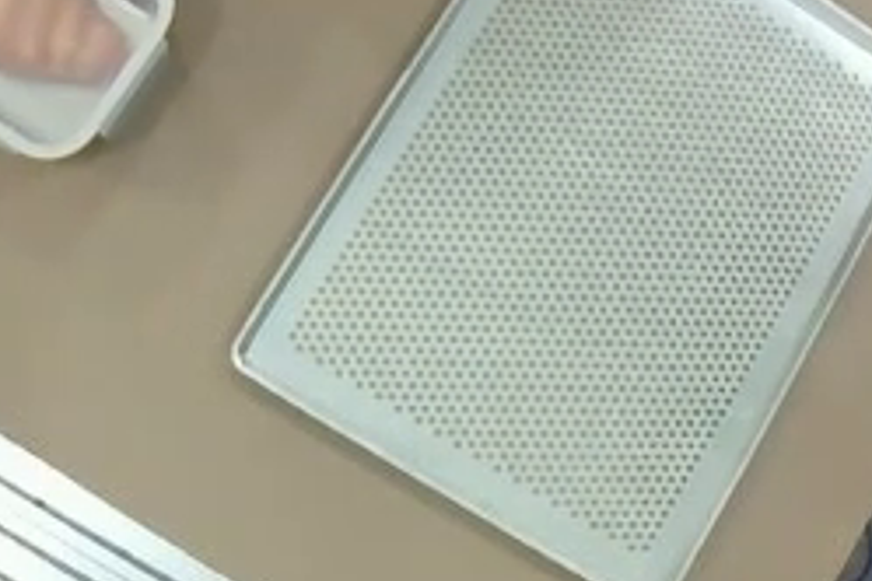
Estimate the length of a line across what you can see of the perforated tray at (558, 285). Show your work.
True size: about 30.1 cm
Edges: (394, 97), (803, 348)
Size in the image = sqrt((803 - 394)^2 + (348 - 97)^2) = 480 px
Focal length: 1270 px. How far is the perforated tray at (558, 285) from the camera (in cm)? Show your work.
Distance = focal length * true size / size in the image = 1270 * 30.1 / 480 = 79.6 cm
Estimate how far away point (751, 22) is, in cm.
80.8
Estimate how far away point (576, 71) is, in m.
0.789
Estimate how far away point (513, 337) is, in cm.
77.1
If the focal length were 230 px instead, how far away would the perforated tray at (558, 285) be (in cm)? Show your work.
Distance = focal length * true size / size in the image = 230 * 30.1 / 480 = 14.4 cm
